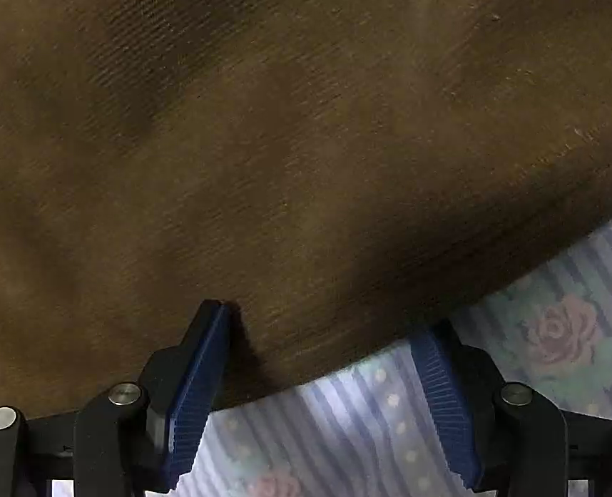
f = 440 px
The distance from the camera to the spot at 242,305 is 4.6 inches.
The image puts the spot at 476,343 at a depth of 4.1 inches.
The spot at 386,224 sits 3.9 inches from the camera.
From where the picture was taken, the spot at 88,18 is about 4.4 inches away.
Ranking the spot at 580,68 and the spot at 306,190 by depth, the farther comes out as the spot at 306,190.
